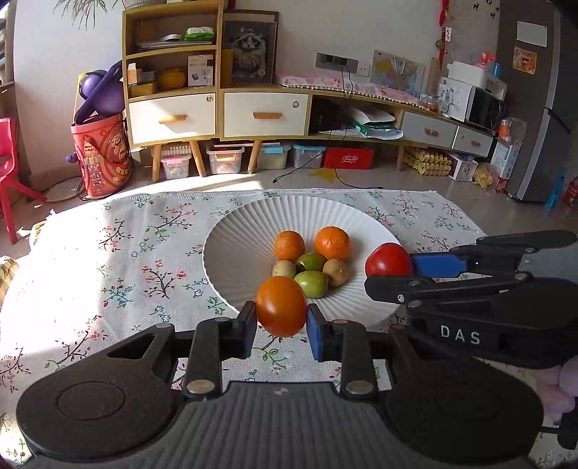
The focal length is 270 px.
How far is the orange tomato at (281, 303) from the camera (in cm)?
15.0
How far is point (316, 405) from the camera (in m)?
0.054
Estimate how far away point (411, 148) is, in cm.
149.4
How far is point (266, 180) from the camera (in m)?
1.210
